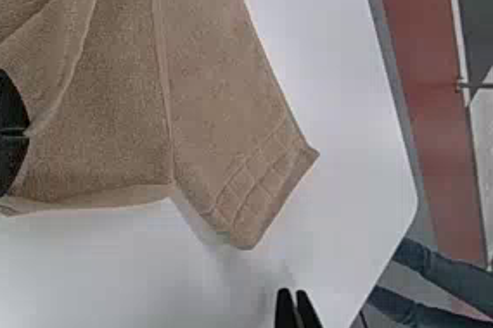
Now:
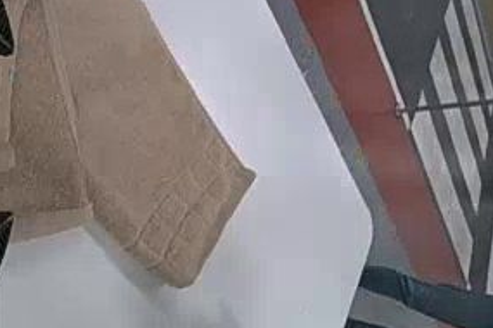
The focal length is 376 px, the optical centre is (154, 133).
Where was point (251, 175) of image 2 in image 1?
[314, 153]
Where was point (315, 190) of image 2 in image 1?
[369, 172]
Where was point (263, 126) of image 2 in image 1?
[330, 110]
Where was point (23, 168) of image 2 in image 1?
[125, 146]
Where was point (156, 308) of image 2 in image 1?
[217, 266]
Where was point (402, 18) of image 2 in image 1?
out of view
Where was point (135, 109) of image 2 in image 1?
[220, 92]
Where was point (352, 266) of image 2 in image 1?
[390, 245]
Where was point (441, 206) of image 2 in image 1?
[485, 186]
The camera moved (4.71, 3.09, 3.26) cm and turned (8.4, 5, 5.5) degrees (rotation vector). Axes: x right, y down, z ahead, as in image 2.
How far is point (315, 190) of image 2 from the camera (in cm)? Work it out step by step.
Same point in image 1: (369, 172)
Lens distortion: small
With the camera's turn undone = (369, 172) rotated by (-8.4, -5, -5.5) degrees = (337, 207)
Disparity in x = 337 - 315 = 22 px
Pixels from centre = 337 - 154 = 183 px
Depth = (focal length * move right - pixels from centre * move ahead) / disparity = (376 * 4.71 - 183 * 3.26) / 22 = (1770.96 - 596.58) / 22 = 1174.38 / 22 = 53.4 cm
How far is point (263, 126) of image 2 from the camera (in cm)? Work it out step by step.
Same point in image 1: (330, 110)
Lens distortion: small
With the camera's turn undone = (330, 110) rotated by (-8.4, -5, -5.5) degrees = (291, 150)
Disparity in x = 291 - 263 = 28 px
Pixels from centre = 291 - 154 = 137 px
Depth = (focal length * move right - pixels from centre * move ahead) / disparity = (376 * 4.71 - 137 * 3.26) / 28 = (1770.96 - 446.62) / 28 = 1324.34 / 28 = 47.3 cm
